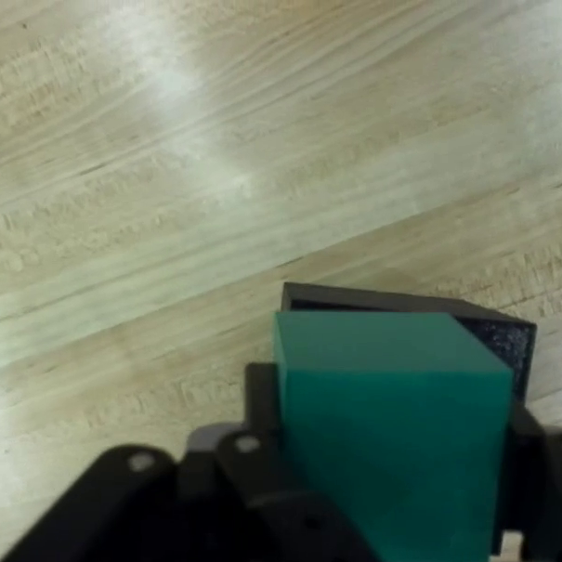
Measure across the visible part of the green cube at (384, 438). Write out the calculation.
Physical size ≈ 4.4 cm
Edges: (286, 437), (505, 440)
Size in the image = √((505 − 286)² + (440 − 437)²) = 219 px
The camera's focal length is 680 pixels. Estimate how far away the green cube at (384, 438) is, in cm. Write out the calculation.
Distance from the camera = focal length × physical size ÷ size in the image = 680 × 4.4 ÷ 219 = 13.7 cm
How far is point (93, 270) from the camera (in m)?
0.253
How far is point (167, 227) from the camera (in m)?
0.249
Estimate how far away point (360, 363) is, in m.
0.140
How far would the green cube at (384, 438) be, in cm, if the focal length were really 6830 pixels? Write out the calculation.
Distance from the camera = focal length × physical size ÷ size in the image = 6830 × 4.4 ÷ 219 = 137.2 cm
